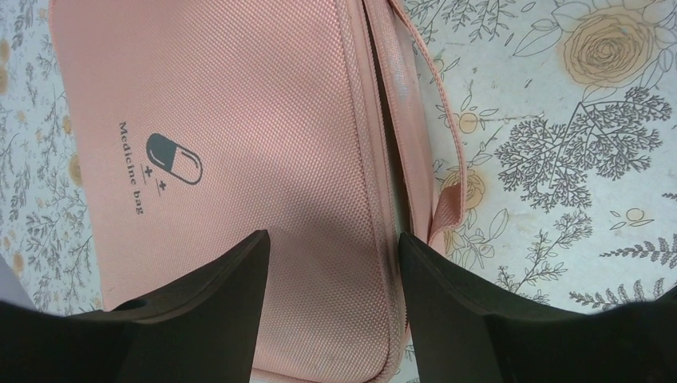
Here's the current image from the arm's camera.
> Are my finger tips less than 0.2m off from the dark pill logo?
yes
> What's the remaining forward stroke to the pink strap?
approx. 0.044m
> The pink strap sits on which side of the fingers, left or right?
right
